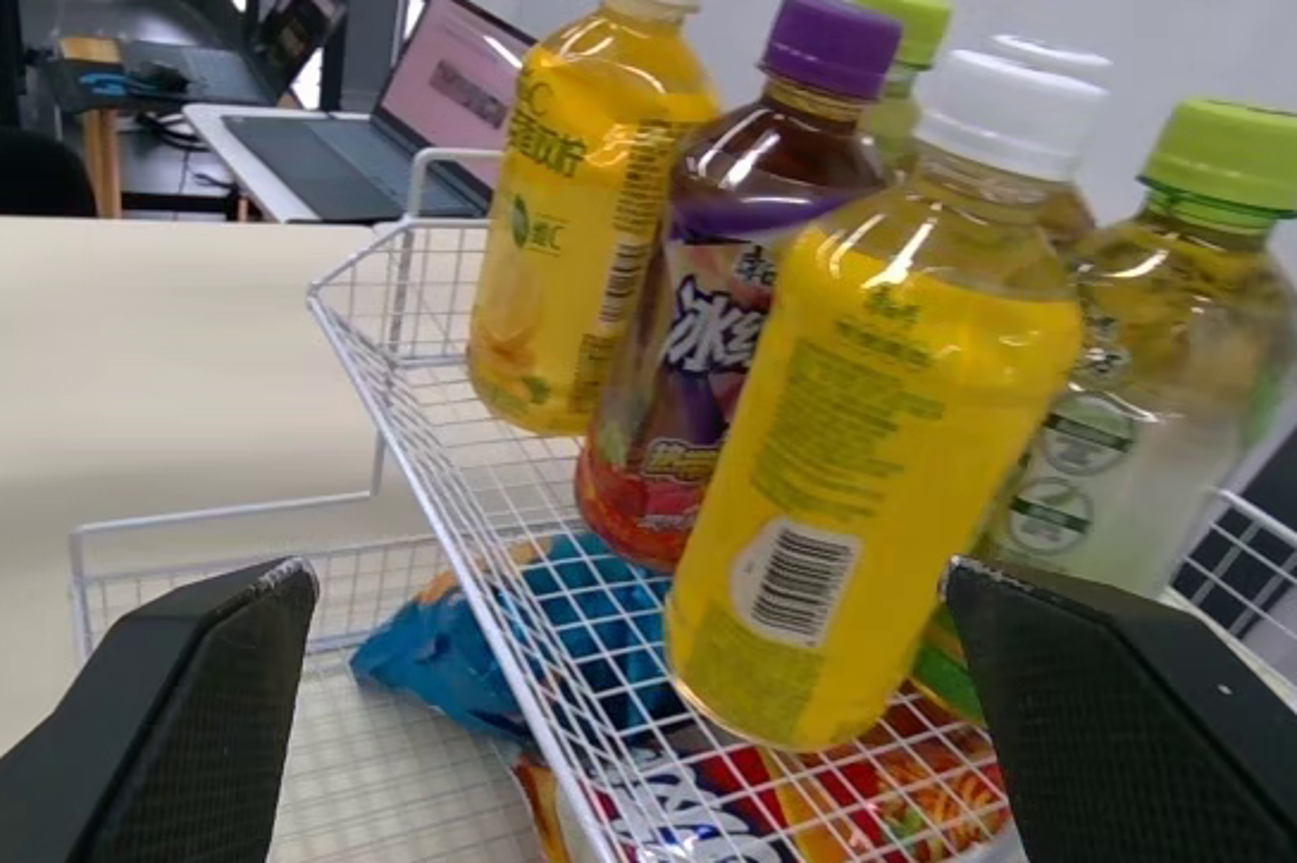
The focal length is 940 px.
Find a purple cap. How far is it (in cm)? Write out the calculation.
Location: (833, 44)
Edge pixels: (773, 28), (890, 63)
Size in pixels = √((890 - 773)² + (63 - 28)²) = 122 px
Physical size ≈ 2.7 cm
Distance from the camera = focal length · physical size / size in pixels = 940 · 2.7 / 122 = 20.8 cm
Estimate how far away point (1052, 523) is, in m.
0.210
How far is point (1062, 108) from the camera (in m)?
0.155
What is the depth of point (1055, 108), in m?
0.155
